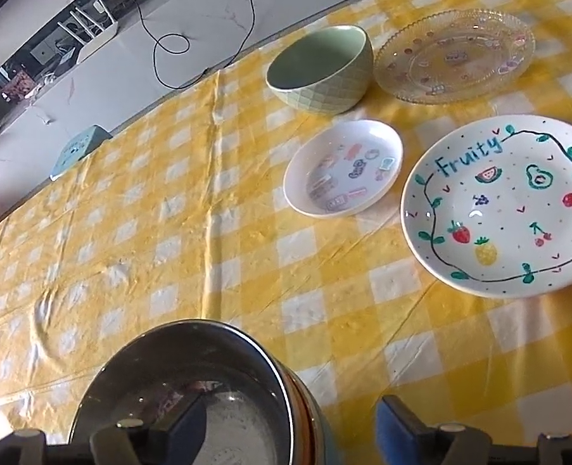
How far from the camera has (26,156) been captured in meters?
1.70

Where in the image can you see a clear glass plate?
[455,54]

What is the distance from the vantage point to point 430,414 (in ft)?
0.73

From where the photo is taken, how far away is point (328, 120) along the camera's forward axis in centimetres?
41.0

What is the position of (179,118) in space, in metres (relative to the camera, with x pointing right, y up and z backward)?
(-0.128, 0.141, -0.558)

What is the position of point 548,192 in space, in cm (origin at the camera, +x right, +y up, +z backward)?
(15.9, 2.8, -25.8)

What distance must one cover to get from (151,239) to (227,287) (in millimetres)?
124

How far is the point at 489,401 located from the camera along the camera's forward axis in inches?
8.34

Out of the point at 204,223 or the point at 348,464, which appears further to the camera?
the point at 204,223

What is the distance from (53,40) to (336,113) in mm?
1682

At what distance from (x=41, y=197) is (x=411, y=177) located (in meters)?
0.58

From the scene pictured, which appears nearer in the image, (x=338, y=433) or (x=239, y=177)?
(x=338, y=433)

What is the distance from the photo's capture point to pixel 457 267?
0.26m

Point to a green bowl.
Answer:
(322, 67)

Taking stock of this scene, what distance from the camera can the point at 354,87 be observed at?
14.59 inches

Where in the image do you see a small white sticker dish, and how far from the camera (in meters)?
(344, 175), 0.353 meters

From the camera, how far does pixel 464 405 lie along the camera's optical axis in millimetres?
217

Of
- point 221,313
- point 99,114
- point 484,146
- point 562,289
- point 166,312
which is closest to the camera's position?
point 562,289

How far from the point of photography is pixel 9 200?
1.83 m

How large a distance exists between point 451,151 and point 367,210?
7.2cm
